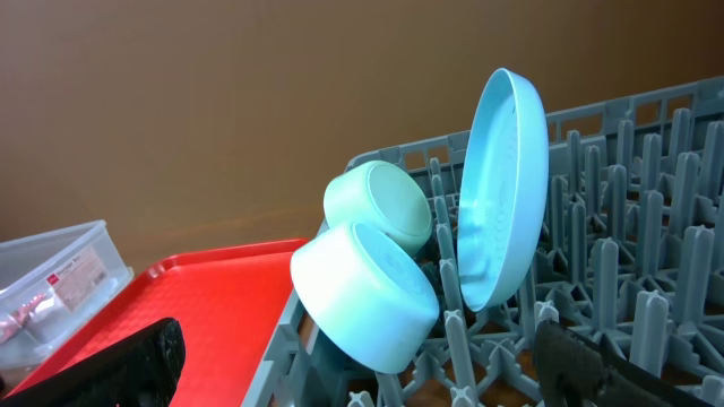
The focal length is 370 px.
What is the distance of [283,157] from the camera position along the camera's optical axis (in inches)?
25.08

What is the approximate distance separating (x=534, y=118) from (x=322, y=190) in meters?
0.470

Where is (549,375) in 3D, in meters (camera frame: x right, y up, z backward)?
(0.046, -0.042, -0.088)

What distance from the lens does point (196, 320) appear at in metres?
0.446

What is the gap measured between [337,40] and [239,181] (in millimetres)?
303

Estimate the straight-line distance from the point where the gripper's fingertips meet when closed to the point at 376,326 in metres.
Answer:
0.140

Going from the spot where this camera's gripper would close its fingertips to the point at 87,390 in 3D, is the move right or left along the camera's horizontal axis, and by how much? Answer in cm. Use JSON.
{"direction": "left", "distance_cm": 4.6}

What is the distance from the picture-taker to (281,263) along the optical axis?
508 mm

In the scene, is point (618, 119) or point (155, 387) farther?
point (618, 119)

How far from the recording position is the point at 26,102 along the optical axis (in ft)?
2.152

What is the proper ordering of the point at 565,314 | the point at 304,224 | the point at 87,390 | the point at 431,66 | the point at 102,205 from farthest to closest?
the point at 102,205, the point at 304,224, the point at 431,66, the point at 565,314, the point at 87,390

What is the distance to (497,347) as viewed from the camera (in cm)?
26.4

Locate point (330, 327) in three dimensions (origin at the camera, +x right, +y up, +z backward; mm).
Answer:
(-16, -77, -226)

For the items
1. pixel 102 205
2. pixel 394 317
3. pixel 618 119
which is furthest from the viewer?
pixel 102 205

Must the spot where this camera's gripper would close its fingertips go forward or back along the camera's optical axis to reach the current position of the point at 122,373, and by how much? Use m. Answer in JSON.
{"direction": "back", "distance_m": 0.024}

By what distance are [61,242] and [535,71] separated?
29.98 inches

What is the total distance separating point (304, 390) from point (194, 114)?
1.719ft

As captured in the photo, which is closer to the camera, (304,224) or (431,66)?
(431,66)

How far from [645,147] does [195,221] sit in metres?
0.713

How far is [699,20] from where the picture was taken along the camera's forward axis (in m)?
0.472

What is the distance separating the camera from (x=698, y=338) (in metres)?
0.247

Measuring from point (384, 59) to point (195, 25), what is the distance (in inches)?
11.56

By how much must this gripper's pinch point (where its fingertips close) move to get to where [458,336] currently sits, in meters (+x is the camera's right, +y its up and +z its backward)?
(0.063, -0.048, -0.132)

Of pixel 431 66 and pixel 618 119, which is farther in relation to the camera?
pixel 431 66

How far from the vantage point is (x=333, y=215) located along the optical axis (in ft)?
1.133

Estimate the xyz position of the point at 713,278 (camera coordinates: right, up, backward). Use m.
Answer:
(0.269, -0.058, -0.276)

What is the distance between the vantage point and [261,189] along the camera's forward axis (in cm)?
67.1
